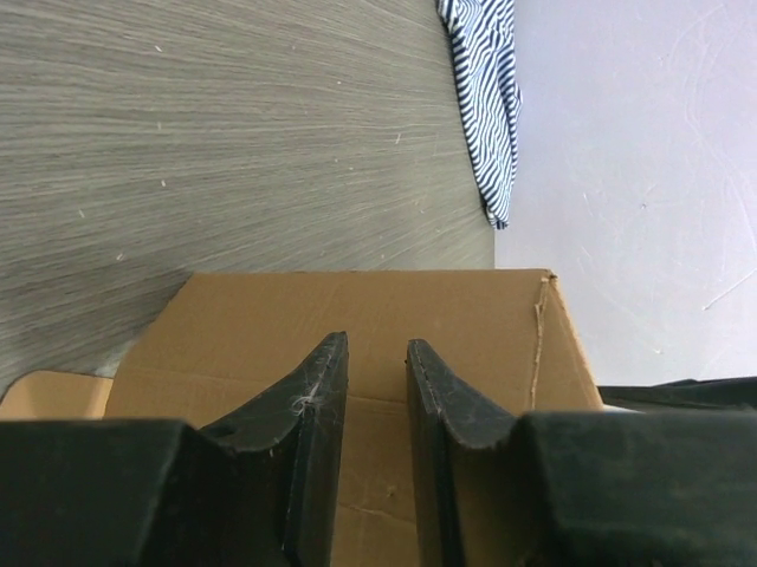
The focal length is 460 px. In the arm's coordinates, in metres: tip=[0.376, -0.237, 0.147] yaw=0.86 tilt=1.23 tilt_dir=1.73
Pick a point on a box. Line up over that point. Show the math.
Box: at (234, 331)
Going straight down, the gripper lands at: (120, 308)
Gap right in the picture ≈ 0.016 m
Gap up in the picture ≈ -0.008 m
Picture right, in the arm's axes = (cos(yaw), sin(yaw)) = (cos(0.86), sin(0.86)) = (0.652, 0.758)
Picture up, in the arm's axes = (-sin(yaw), cos(yaw)) = (-0.758, 0.652)
Move = gap right × picture right + gap up × picture up = 0.016 × (0.652, 0.758) + (-0.008) × (-0.758, 0.652) = (0.016, 0.007) m
Goal = tip + move = (0.376, -0.237) + (0.016, 0.007) = (0.392, -0.230) m
Length of the move = √(0.016² + 0.007²) = 0.017 m
Lined up to begin with (within 0.02 m)? 0.017 < 0.02, so yes
